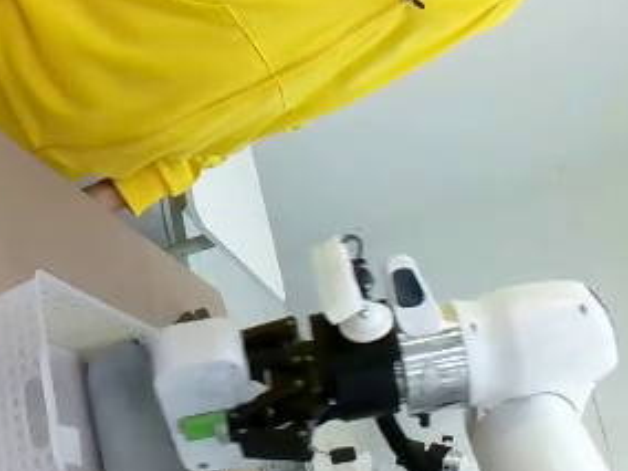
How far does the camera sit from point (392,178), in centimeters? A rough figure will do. about 379 centimeters
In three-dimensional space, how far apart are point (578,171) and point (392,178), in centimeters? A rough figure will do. about 100 centimeters
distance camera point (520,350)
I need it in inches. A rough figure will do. about 23 inches
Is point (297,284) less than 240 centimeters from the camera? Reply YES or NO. NO
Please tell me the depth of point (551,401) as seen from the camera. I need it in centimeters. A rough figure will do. about 58 centimeters
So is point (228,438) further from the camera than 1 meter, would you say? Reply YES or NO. NO
